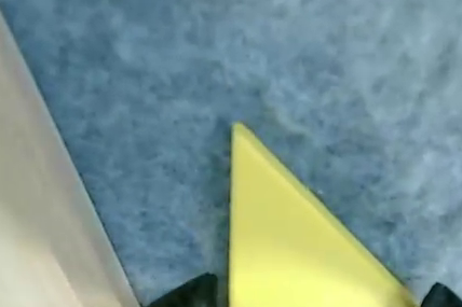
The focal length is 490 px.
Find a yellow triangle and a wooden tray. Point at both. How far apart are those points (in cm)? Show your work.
Yellow triangle: pixel (317, 306), depth ≈ 11.5 cm
Wooden tray: pixel (11, 283), depth ≈ 12.3 cm
Offset in the image plane ≈ 7.6 cm
Depth offset = 12.3 - 11.5 = 0.8 cm
Straight-line distance = √(offset in the image plane² + depth offset²) = √(7.6² + 0.8²) = 7.6 cm
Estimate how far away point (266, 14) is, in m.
0.094
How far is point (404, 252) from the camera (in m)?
0.120
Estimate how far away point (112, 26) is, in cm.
9.5
